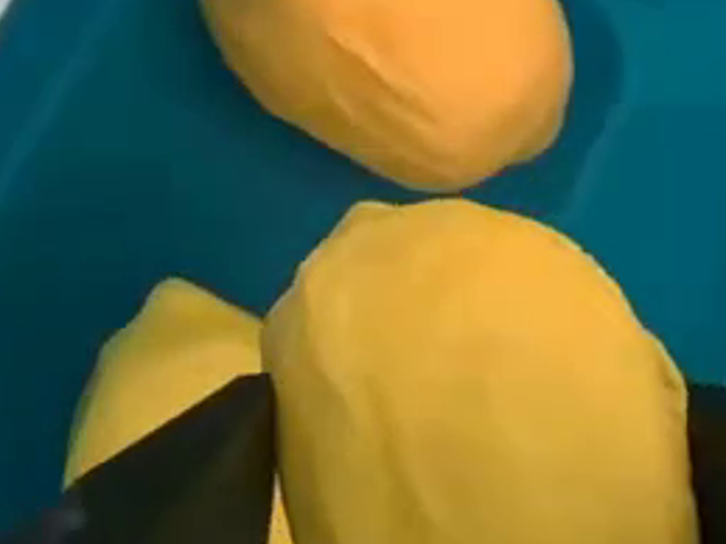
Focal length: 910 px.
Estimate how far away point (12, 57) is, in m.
0.165
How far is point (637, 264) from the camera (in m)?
0.193
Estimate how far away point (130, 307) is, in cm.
17.7
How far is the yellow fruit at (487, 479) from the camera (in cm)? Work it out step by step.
True size ≈ 4.2 cm
Endpoints: (284, 498), (688, 462)
Apparent size = √((688 − 284)² + (498 − 462)²) = 406 px
Distance from the camera = focal length × true size / apparent size = 910 × 4.2 / 406 = 9.4 cm
